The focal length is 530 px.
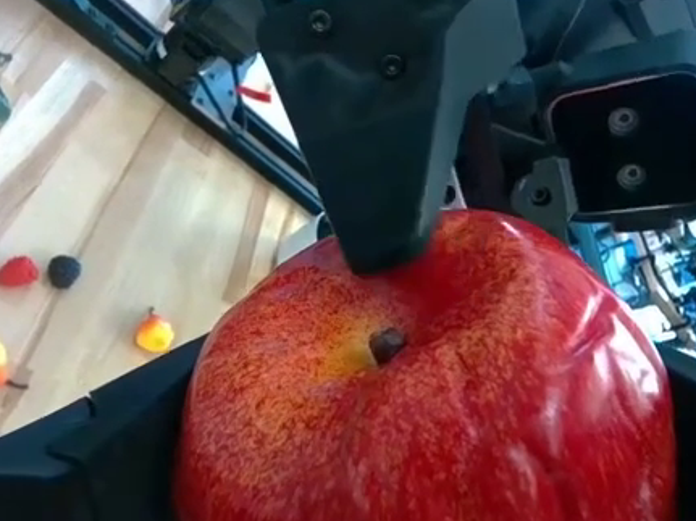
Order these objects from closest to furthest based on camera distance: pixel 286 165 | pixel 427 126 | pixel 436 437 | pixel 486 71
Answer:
pixel 436 437 < pixel 427 126 < pixel 486 71 < pixel 286 165

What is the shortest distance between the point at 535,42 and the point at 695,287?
11.989 ft

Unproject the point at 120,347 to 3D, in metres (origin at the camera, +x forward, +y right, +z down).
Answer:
(0.457, -0.193, 0.074)

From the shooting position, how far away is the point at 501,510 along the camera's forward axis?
0.060 meters

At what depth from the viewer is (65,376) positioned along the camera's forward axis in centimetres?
41.5

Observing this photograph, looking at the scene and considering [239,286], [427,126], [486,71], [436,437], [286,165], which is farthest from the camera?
[286,165]

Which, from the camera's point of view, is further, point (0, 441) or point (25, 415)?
point (25, 415)

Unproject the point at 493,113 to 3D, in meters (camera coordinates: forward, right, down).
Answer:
(0.152, 0.043, -0.043)

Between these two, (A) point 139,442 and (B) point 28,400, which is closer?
(A) point 139,442

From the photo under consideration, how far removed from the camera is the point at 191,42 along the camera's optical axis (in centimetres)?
56.8

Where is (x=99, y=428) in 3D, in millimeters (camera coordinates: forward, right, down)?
(67, -31, 21)

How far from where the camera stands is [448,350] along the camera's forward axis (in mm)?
71

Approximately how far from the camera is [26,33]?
517 millimetres

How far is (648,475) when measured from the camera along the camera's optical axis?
0.065 m

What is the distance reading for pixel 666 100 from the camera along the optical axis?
0.145 metres

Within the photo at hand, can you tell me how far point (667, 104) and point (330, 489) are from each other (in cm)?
14.4

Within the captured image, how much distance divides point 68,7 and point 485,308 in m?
0.618

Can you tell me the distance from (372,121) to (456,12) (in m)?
0.029

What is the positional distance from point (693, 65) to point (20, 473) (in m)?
0.171

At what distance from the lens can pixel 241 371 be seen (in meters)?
0.078

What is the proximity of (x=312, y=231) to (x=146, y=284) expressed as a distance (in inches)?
7.26

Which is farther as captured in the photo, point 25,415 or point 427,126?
point 25,415

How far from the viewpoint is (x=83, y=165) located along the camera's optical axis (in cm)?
50.2
